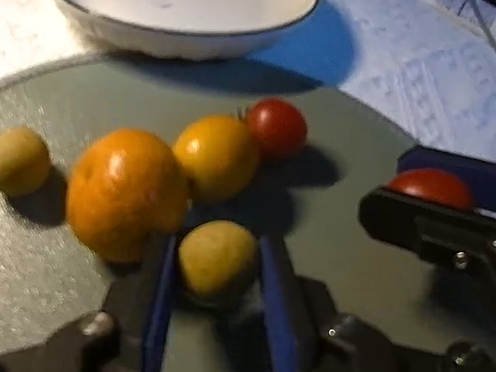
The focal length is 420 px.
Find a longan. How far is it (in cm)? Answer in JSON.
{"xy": [216, 262], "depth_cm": 11.0}
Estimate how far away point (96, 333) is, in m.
0.075
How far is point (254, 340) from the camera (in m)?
0.134
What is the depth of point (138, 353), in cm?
7.4
